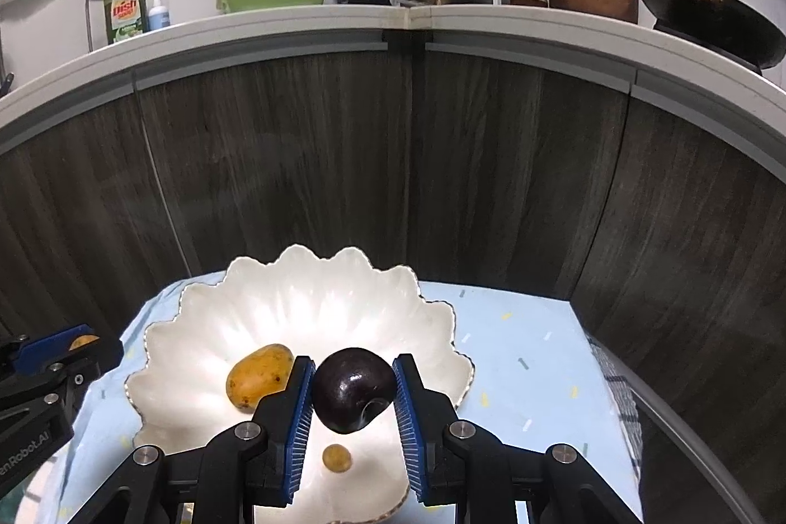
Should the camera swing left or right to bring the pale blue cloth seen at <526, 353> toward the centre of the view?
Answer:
right
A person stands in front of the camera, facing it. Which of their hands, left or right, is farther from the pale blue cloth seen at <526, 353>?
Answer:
right
